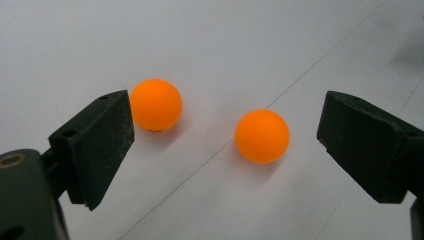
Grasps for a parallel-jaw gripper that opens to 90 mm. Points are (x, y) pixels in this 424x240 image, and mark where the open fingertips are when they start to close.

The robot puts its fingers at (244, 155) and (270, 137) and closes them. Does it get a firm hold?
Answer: No

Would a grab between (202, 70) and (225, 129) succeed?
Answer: No

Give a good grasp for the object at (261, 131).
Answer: [[224, 121], [288, 169]]

